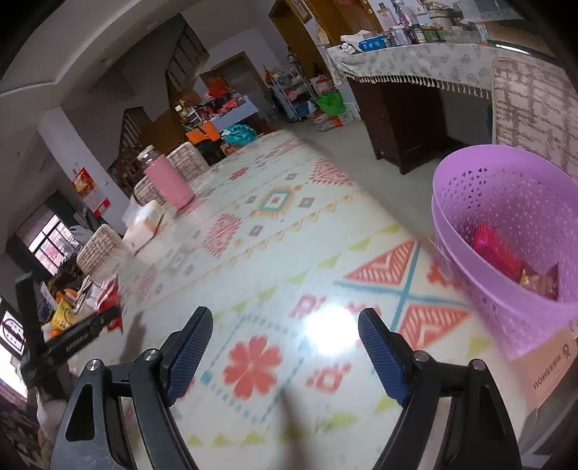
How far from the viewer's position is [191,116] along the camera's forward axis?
2.421 m

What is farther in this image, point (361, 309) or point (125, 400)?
point (125, 400)

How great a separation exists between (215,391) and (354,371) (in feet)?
0.371

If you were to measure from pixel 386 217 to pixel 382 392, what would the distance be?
148mm

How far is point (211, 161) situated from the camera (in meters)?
2.574

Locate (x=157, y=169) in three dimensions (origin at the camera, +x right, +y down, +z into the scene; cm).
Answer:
(-30.7, -19.2, 44.7)

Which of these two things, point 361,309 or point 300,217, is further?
point 300,217

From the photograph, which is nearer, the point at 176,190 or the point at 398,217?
the point at 398,217

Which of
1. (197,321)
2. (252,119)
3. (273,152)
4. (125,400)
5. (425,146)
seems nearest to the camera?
(197,321)

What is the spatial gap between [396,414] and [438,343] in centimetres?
4.9

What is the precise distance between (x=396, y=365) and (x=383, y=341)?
0.014 meters

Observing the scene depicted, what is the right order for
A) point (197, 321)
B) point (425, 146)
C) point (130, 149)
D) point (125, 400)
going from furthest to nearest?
point (130, 149)
point (425, 146)
point (125, 400)
point (197, 321)

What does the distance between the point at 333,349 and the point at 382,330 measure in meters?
0.059

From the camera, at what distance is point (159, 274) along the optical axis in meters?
0.341

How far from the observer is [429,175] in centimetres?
123.8

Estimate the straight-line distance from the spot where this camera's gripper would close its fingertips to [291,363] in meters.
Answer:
0.046

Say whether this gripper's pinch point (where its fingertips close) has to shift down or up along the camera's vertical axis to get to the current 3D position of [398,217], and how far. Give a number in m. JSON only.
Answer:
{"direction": "up", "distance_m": 0.066}

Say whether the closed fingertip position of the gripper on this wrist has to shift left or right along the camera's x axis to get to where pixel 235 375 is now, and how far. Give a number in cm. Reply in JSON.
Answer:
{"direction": "left", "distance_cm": 4.1}

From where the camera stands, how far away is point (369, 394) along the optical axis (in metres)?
0.104

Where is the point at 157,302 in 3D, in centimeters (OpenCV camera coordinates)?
(-19.0, 7.9, 28.5)

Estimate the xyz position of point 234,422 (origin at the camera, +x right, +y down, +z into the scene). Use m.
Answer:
(-0.037, 0.128, 0.124)

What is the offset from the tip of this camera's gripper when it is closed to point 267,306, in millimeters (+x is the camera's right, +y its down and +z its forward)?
(-17, 13, 58)

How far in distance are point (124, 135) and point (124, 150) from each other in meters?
0.423

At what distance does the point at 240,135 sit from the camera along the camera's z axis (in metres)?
2.262

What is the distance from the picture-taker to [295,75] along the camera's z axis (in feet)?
9.636

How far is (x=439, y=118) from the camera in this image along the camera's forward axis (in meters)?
1.089

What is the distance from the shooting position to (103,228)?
2.528 feet
